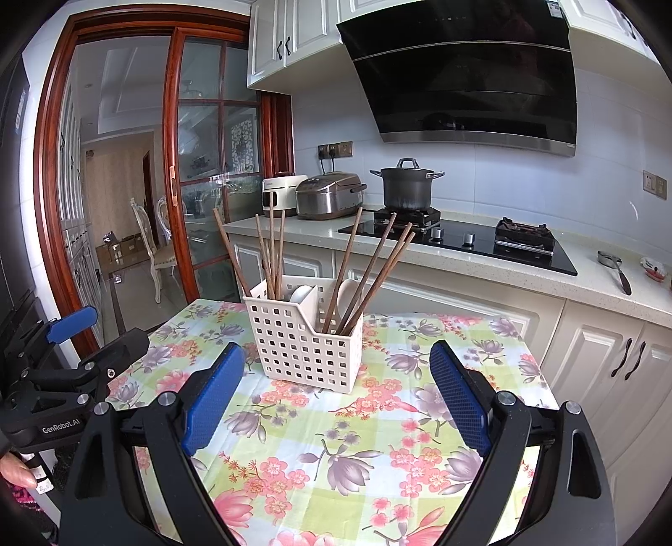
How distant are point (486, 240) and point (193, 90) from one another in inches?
66.40

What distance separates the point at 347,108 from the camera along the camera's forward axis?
1.26 meters

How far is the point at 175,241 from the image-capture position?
1.23m

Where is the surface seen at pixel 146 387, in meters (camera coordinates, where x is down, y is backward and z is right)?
(0.194, -0.334, -0.337)

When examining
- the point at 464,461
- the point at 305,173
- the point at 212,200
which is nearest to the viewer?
the point at 464,461

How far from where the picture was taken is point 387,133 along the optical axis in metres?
1.07

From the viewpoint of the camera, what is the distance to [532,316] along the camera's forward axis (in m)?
0.53

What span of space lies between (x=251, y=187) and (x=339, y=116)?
741mm

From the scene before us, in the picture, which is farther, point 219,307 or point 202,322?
point 219,307

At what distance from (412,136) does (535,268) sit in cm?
80.8

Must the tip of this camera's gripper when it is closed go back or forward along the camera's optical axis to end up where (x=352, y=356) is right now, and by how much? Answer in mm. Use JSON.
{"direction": "forward", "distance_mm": 201}

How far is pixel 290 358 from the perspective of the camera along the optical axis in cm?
35.1

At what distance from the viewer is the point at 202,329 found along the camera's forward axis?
52.1 centimetres

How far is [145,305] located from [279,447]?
2.79m

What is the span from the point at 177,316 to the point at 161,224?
3021mm

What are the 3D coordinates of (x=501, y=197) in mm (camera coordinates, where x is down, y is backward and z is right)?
(-357, -947, 726)

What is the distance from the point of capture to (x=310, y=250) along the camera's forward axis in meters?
0.97

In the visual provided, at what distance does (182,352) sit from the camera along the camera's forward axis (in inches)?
17.27

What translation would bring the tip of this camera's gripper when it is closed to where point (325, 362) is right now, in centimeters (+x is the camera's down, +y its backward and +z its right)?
(7.7, -20.6, -1.7)

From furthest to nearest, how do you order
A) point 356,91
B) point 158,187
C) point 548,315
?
1. point 158,187
2. point 356,91
3. point 548,315

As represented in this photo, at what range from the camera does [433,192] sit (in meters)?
1.15

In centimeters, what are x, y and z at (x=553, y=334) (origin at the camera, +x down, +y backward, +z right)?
(15.3, -50.0, 57.6)

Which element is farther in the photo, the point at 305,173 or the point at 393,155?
the point at 305,173

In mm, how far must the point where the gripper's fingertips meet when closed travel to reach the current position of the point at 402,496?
219

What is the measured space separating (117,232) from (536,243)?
20.933 ft

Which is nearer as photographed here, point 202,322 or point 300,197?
point 202,322

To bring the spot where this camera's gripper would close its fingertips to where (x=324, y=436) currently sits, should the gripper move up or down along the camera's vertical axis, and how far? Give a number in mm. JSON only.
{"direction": "down", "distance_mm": 164}
